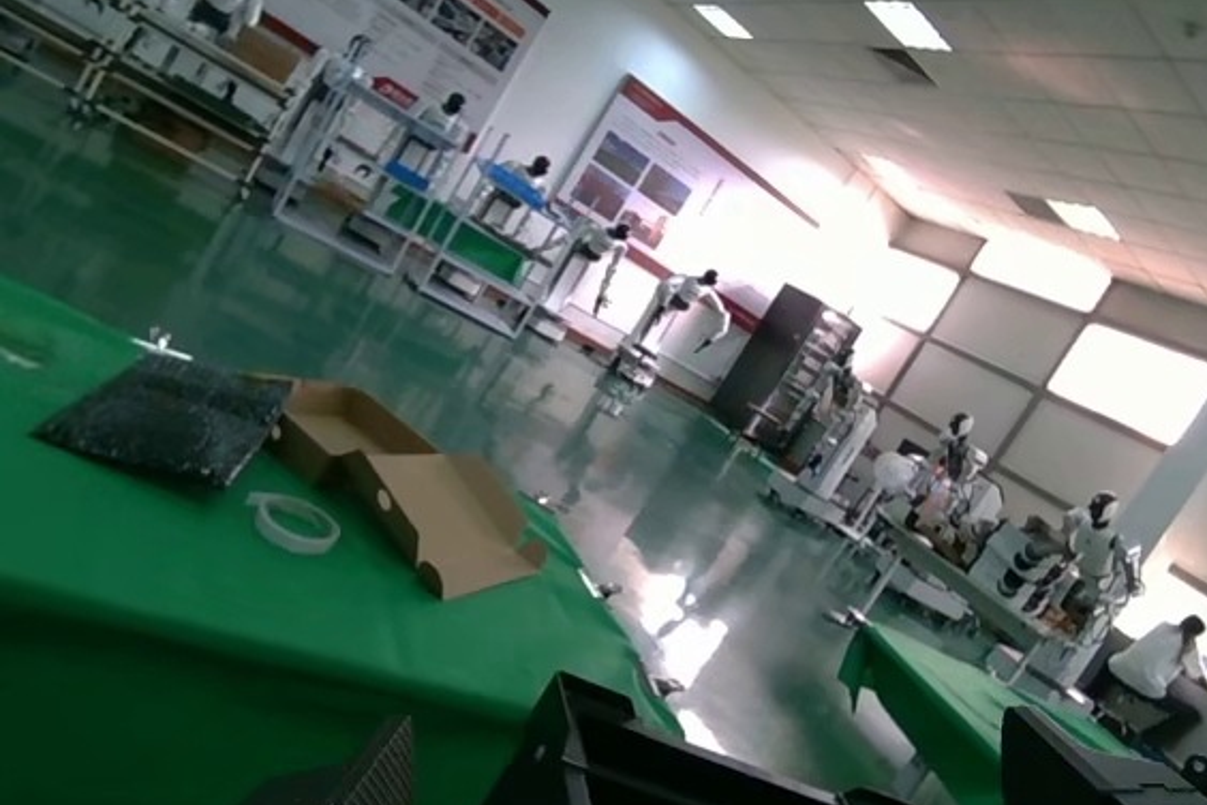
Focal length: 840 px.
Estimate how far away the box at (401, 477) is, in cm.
115.9
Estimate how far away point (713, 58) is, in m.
8.755
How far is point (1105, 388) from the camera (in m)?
8.302
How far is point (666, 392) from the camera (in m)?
9.167
